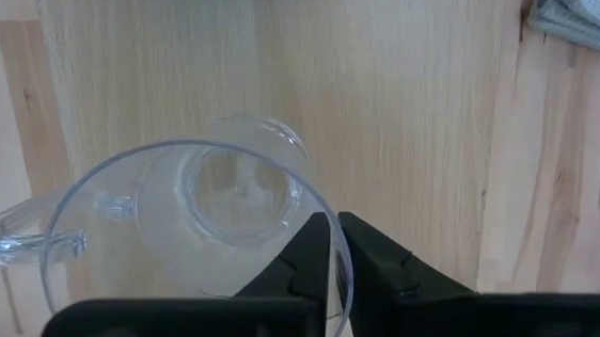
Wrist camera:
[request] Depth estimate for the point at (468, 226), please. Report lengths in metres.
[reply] 0.335m
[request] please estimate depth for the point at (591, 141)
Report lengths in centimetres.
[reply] 32.0cm
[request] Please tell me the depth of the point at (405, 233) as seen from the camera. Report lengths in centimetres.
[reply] 33.4cm
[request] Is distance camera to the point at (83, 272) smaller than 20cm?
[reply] no
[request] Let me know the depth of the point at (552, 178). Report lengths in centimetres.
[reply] 32.7cm
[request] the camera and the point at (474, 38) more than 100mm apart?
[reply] yes
